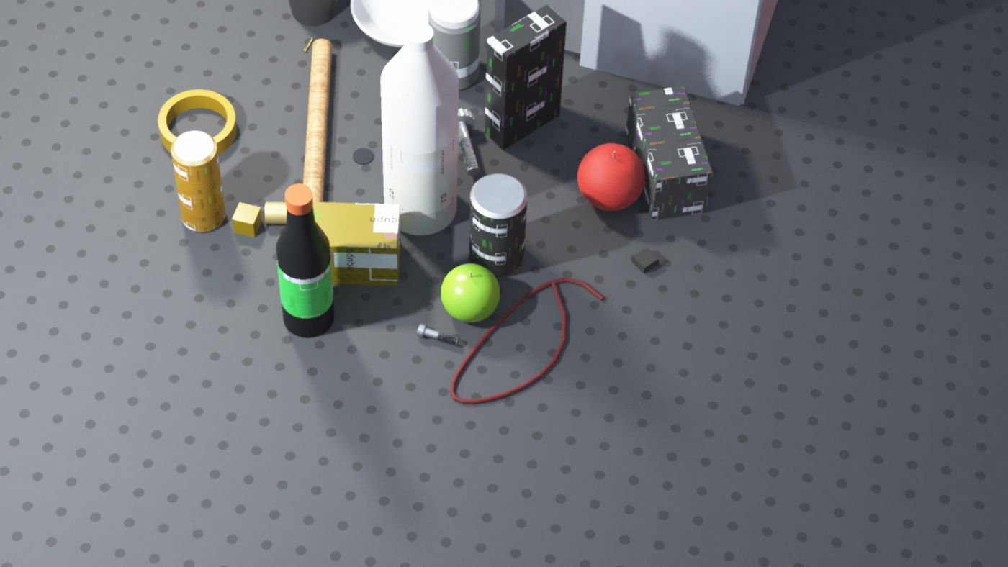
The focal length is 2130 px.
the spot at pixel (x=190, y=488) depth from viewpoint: 235 centimeters.
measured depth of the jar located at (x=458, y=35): 261 centimeters.
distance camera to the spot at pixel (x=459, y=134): 263 centimeters.
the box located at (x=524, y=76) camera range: 256 centimeters.
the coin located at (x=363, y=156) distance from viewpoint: 263 centimeters.
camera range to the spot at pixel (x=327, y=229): 247 centimeters.
